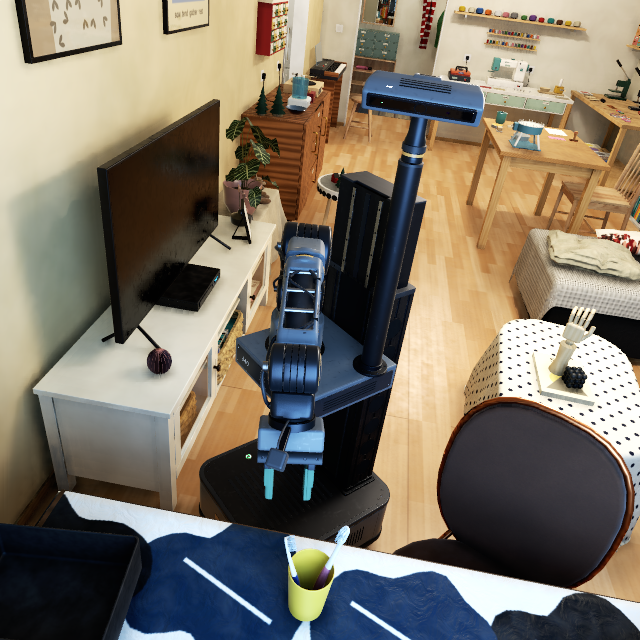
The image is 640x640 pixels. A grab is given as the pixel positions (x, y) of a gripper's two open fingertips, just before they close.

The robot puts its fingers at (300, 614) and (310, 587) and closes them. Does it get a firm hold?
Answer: Yes

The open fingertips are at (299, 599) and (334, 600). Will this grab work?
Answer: No

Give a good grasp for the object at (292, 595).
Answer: [[280, 586], [334, 604]]

